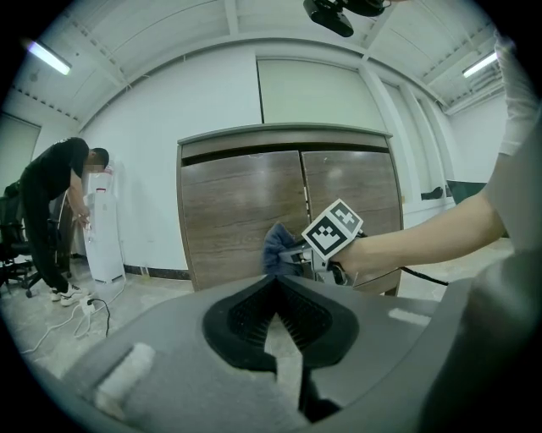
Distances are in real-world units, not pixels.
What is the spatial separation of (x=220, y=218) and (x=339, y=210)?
0.955 ft

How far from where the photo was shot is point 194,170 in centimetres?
33.2

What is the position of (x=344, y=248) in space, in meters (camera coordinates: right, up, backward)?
(0.127, -0.061, -0.203)

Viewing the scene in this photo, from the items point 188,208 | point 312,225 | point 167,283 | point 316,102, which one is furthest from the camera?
point 316,102

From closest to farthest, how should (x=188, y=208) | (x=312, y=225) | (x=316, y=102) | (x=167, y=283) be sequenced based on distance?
(x=312, y=225)
(x=188, y=208)
(x=167, y=283)
(x=316, y=102)

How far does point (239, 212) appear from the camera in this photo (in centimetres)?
34.1

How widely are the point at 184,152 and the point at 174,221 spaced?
0.74 meters

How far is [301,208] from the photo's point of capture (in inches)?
13.74

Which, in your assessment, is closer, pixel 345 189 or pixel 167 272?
pixel 345 189

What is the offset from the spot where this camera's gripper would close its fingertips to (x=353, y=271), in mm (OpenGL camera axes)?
(143, -54, -92)

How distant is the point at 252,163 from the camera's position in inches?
13.48

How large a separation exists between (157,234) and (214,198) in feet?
3.11

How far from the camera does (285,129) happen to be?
342 mm

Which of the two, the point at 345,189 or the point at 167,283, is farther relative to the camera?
the point at 167,283

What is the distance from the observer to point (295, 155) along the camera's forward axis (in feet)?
1.14

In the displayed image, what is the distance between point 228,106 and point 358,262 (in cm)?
130.7

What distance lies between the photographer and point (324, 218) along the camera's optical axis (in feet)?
0.64

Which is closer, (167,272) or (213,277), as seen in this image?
(213,277)

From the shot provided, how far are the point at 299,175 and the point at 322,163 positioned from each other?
0.08 m

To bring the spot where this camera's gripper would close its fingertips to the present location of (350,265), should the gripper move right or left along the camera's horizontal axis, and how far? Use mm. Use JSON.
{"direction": "right", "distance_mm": 135}

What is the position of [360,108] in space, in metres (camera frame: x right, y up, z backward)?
(1.045, 1.252, -1.071)

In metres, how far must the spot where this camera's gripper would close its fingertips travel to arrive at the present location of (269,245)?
0.21

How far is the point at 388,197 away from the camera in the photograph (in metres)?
0.36

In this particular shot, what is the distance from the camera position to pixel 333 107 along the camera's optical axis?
3.512ft

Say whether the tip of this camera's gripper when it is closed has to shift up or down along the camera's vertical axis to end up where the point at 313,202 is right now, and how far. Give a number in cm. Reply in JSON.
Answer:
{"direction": "up", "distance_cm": 8.5}

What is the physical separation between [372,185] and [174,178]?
3.974ft

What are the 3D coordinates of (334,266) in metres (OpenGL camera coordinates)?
(0.122, -0.104, -0.224)
